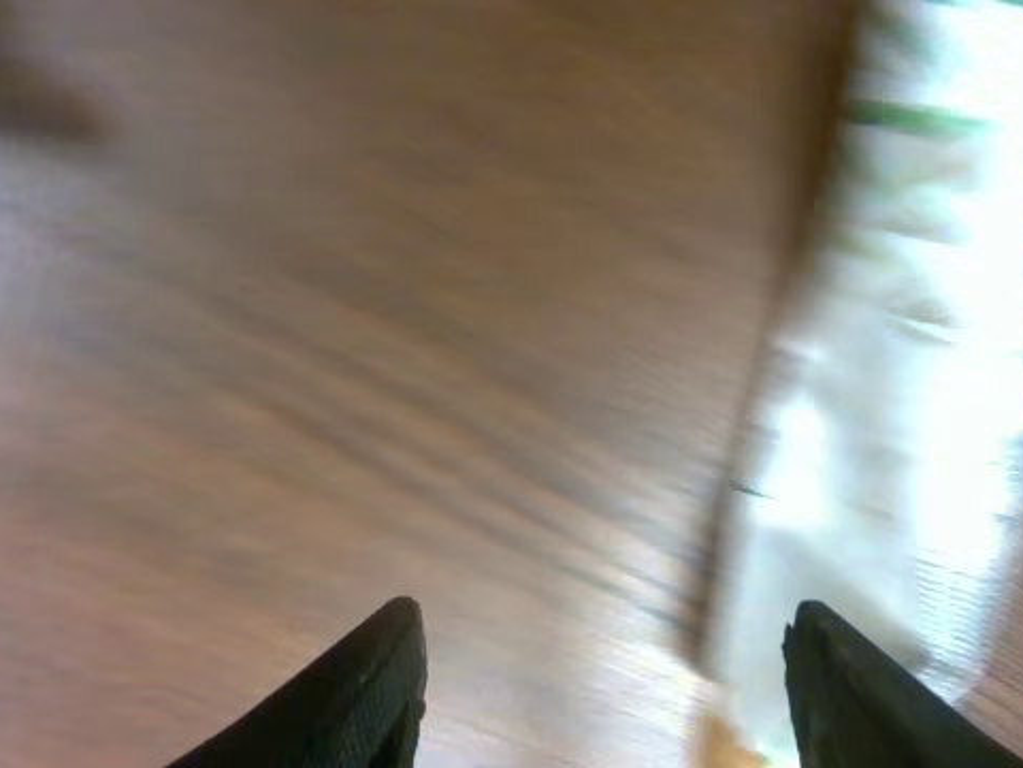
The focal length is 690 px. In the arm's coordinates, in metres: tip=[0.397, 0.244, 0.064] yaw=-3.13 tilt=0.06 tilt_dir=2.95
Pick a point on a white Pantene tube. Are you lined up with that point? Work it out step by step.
White Pantene tube: at (1009, 92)
Going straight down, the gripper lands at: (587, 395)
Error right in the picture ≈ 0.084 m
Error up in the picture ≈ 0.066 m
Picture right, in the arm's axes = (cos(yaw), sin(yaw)) = (cos(-3.13), sin(-3.13)) = (-1.000, -0.012)
Picture up, in the arm's axes = (-sin(yaw), cos(yaw)) = (0.012, -1.000)
Move = error right × picture right + error up × picture up = 0.084 × (-1.000, -0.012) + 0.066 × (0.012, -1.000) = (-0.083, -0.067) m
Target = tip + move = (0.397, 0.244) + (-0.083, -0.067) = (0.314, 0.177) m
Length of the move = √((-0.083)² + (-0.067)²) = 0.107 m
Lined up (within 0.02 m)? 0.107 ≥ 0.02, so no
